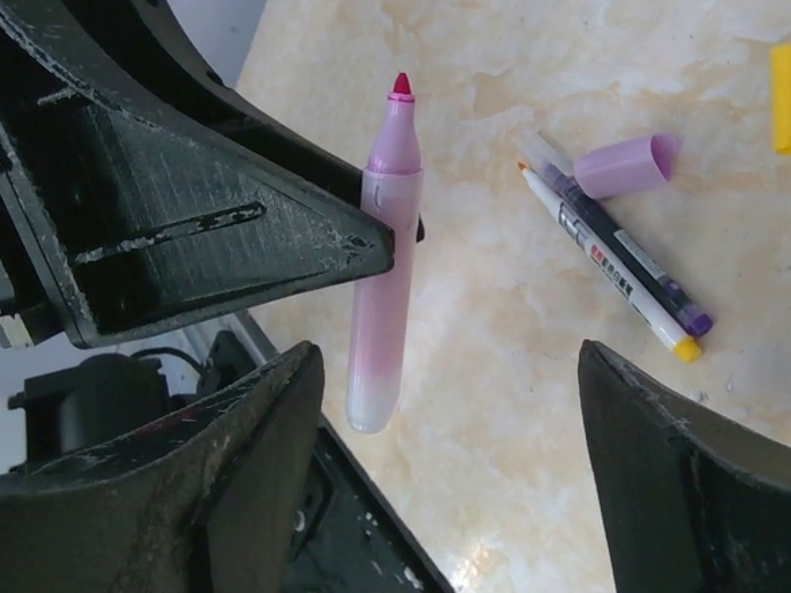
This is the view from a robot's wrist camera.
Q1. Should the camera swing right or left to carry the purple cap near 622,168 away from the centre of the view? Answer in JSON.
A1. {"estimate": "left"}

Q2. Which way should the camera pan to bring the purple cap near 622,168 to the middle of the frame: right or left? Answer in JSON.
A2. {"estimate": "right"}

